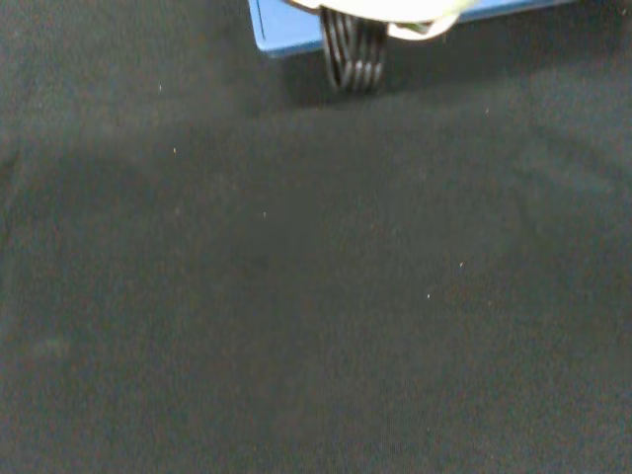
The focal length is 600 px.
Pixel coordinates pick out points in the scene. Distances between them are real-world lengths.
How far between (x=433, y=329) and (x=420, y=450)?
46mm

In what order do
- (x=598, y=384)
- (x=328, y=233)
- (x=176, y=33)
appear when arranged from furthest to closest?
1. (x=176, y=33)
2. (x=328, y=233)
3. (x=598, y=384)

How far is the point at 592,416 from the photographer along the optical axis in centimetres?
22.0

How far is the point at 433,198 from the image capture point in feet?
0.826

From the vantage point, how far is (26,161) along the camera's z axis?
29.4 centimetres

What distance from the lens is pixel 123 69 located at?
297 millimetres

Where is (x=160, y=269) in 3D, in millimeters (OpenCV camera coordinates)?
(-70, 14, 267)

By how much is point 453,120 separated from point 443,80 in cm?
2.0

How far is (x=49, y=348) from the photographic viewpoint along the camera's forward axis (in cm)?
26.7

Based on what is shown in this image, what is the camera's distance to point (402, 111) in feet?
0.865

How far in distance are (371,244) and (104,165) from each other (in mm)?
133

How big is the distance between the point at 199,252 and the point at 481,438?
0.451 ft

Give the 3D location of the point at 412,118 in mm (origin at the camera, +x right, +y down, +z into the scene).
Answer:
(40, -52, 262)

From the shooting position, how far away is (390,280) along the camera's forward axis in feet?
0.808

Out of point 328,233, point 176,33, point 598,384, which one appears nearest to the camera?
point 598,384

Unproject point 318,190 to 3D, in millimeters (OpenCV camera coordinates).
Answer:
(0, -21, 262)

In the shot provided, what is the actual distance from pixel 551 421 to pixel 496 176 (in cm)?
9.7

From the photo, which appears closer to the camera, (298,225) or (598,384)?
(598,384)

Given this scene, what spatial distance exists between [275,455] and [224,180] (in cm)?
11.9

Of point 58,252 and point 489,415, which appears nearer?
point 489,415

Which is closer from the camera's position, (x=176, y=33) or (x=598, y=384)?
(x=598, y=384)

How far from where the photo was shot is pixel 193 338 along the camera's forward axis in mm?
256

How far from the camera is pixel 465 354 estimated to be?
0.766 ft
